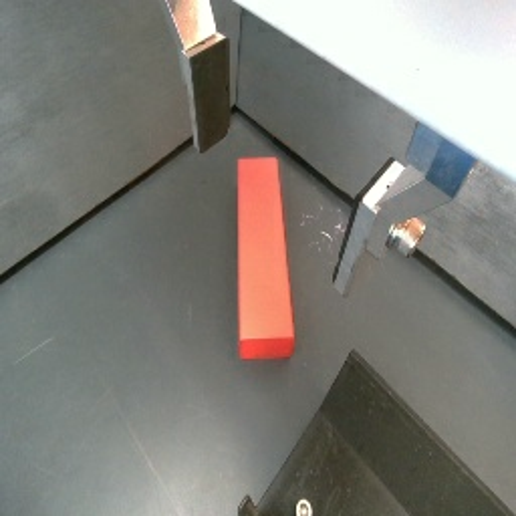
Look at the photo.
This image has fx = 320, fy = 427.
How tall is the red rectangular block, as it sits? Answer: approximately 2.6 cm
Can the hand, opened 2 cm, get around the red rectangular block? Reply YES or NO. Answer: NO
